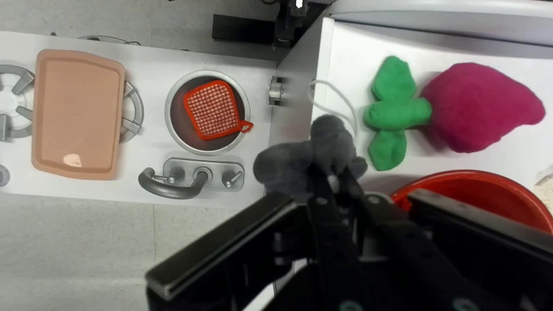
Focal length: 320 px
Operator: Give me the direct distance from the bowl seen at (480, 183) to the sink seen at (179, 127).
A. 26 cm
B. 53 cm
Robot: B
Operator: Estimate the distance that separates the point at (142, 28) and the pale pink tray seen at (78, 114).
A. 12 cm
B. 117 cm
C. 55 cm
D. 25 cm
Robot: C
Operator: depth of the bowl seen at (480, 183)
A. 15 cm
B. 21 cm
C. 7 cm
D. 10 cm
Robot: B
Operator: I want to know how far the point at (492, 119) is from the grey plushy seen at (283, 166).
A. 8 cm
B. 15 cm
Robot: B
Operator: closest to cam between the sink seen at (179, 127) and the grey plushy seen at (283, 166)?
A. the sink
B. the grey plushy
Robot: B
